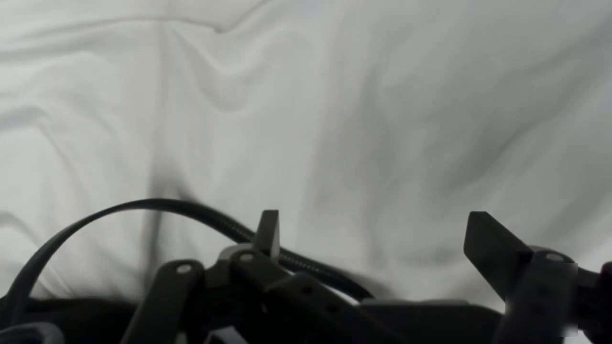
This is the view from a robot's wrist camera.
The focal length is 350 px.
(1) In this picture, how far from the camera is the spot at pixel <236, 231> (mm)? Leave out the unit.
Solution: 266
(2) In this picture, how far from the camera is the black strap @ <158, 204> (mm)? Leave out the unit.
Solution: 260
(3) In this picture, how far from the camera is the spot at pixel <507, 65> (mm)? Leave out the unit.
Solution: 206
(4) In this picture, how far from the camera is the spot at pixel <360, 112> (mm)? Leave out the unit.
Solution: 229
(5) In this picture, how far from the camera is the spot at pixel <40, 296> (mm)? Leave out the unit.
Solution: 311
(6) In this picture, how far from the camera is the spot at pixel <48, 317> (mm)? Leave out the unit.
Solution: 267
